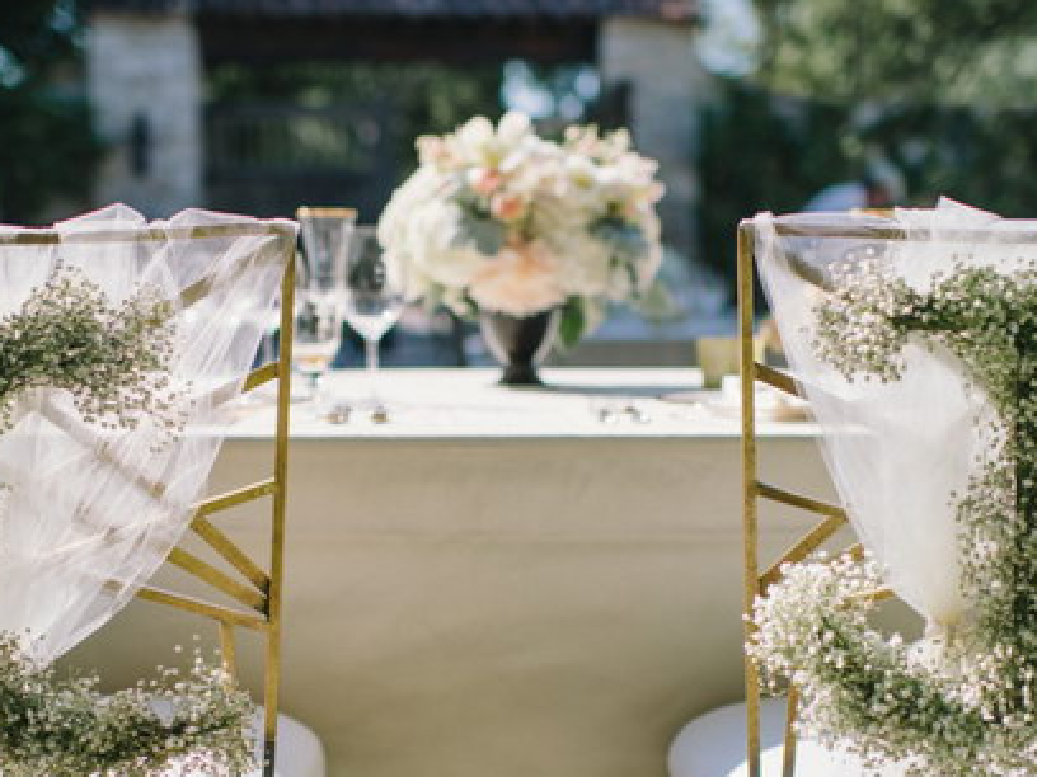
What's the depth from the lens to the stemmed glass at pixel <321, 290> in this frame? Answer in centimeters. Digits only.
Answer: 209
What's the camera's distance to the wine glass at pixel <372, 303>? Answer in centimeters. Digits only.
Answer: 214
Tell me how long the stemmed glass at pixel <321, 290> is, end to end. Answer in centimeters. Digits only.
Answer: 21
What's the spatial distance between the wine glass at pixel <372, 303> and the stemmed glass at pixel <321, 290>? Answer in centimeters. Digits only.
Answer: 8
